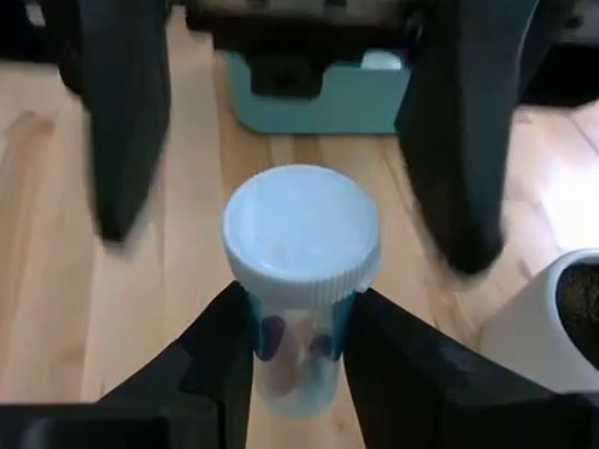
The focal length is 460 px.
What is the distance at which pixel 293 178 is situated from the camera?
8.3cm

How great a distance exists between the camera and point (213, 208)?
0.344 m

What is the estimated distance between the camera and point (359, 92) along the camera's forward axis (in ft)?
1.200

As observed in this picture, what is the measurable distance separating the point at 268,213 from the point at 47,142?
13.71 inches

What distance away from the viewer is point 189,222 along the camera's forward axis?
33.2cm

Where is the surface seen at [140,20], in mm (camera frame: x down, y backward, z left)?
(-36, -81, 28)

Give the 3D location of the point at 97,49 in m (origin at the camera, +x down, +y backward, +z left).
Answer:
(-0.030, -0.077, 0.034)

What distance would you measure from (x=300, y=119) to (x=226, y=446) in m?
0.339

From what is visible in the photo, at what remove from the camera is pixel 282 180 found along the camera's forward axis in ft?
0.271

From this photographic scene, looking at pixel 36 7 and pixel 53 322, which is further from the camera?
pixel 53 322

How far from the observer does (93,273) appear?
294mm

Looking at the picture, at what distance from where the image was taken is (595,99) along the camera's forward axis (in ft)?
0.464

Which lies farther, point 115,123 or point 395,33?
point 395,33

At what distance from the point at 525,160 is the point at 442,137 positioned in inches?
15.51

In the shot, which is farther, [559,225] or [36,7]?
[559,225]

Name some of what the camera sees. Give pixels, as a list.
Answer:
- small clear medicine bottle (300, 243)

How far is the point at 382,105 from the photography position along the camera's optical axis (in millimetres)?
382

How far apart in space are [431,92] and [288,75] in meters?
0.056
